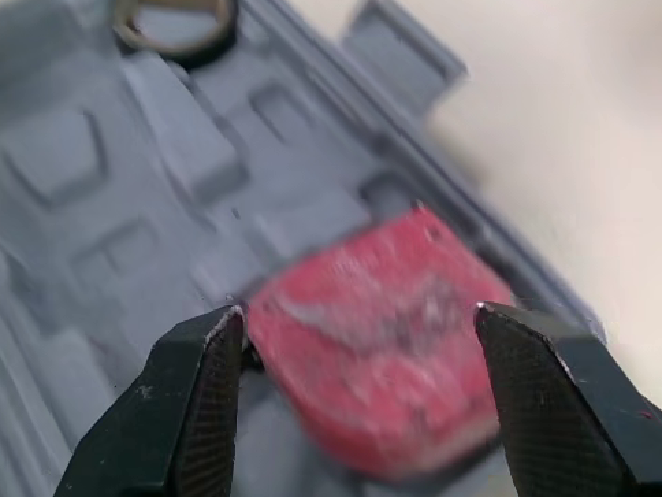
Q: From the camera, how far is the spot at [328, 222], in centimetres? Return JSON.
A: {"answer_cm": 14.5}
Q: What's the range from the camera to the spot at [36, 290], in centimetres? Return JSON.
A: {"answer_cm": 14.1}
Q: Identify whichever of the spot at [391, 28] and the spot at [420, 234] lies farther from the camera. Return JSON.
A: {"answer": "spot at [391, 28]"}
